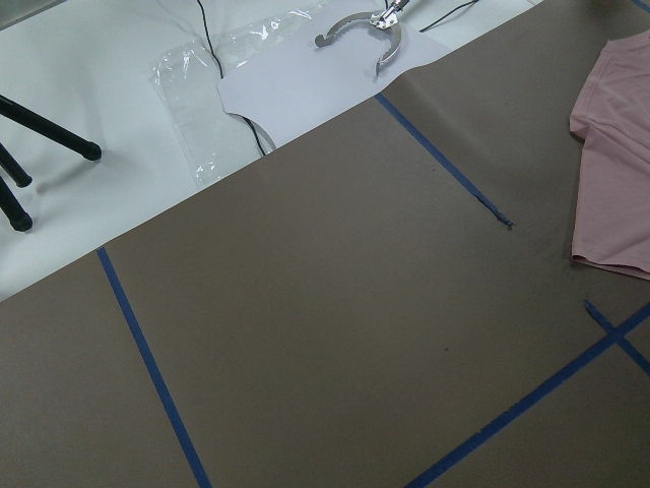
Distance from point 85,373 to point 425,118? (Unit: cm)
49.3 cm
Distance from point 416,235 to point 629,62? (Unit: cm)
38.6 cm
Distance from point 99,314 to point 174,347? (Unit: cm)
9.9 cm
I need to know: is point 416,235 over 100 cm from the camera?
no
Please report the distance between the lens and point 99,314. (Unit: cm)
51.9 cm
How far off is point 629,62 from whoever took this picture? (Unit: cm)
61.8 cm
